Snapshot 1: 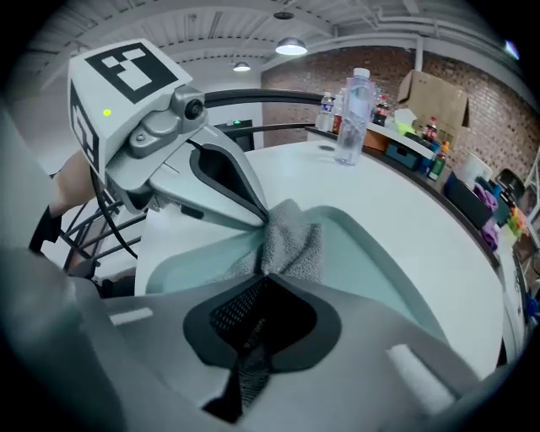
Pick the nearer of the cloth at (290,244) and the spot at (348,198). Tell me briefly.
The cloth at (290,244), I think.
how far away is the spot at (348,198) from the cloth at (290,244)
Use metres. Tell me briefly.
It's about 0.135 m.
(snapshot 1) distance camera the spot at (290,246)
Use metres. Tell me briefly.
0.130 m, roughly.
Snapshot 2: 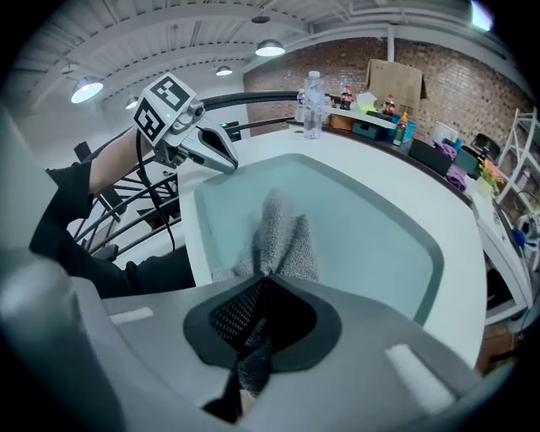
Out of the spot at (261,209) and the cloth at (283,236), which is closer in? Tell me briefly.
The cloth at (283,236), it seems.
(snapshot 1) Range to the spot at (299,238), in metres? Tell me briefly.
Its depth is about 0.137 m.
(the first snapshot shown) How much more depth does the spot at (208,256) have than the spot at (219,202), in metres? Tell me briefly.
By about 0.026 m.
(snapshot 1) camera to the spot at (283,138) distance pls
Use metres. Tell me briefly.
Roughly 3.439 m.
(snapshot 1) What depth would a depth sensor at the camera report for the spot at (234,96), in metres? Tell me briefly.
It's roughly 0.481 m from the lens.
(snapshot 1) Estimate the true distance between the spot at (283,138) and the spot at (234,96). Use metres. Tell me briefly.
Just about 3.407 m.
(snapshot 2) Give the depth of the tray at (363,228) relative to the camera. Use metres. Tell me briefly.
The camera is 0.137 m from the tray at (363,228).
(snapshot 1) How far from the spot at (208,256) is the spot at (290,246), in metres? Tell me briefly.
I'd say 0.086 m.
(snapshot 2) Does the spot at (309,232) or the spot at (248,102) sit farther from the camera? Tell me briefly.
The spot at (248,102) is farther.
